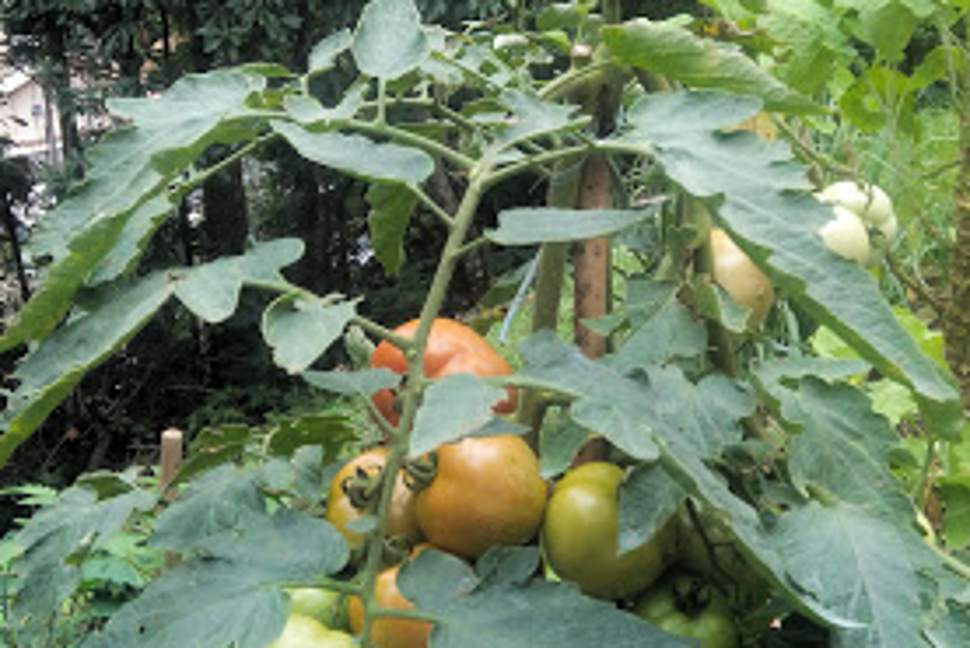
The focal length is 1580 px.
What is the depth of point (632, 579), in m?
0.75
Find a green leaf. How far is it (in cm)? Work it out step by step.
Location: (779, 225)
Edges: (653, 96), (947, 401)
Span in pixels = √((947 - 653)² + (401 - 96)²) = 424 px
Actual span ≈ 18.2 cm
Distance = focal length · actual span / span in pixels = 1580 · 18.2 / 424 = 67.8 cm
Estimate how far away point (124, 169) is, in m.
0.75
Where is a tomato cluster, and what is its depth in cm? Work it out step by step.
Location: (470, 527)
Edges: (292, 593), (677, 527)
Span in pixels = √((677 - 292)² + (593 - 527)²) = 391 px
Actual span ≈ 18.2 cm
Distance = focal length · actual span / span in pixels = 1580 · 18.2 / 391 = 73.5 cm
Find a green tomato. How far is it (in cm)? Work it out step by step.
Location: (597, 534)
Edges: (562, 478), (635, 593)
Span in pixels = √((635 - 562)² + (593 - 478)²) = 136 px
Actual span ≈ 6.4 cm
Distance = focal length · actual span / span in pixels = 1580 · 6.4 / 136 = 74.4 cm
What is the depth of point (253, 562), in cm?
65.4
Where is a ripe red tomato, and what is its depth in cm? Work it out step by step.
Location: (442, 362)
Edges: (372, 362), (506, 359)
Span in pixels = √((506 - 372)² + (362 - 359)²) = 134 px
Actual span ≈ 6.8 cm
Distance = focal length · actual span / span in pixels = 1580 · 6.8 / 134 = 80.2 cm
